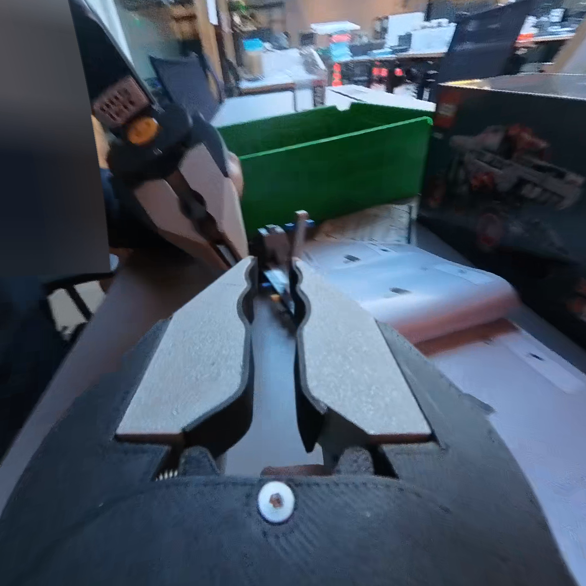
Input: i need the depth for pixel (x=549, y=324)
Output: 0.243 m.
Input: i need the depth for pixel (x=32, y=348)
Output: 0.291 m.
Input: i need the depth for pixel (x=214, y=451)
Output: 0.070 m.
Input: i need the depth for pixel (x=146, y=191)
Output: 0.215 m.
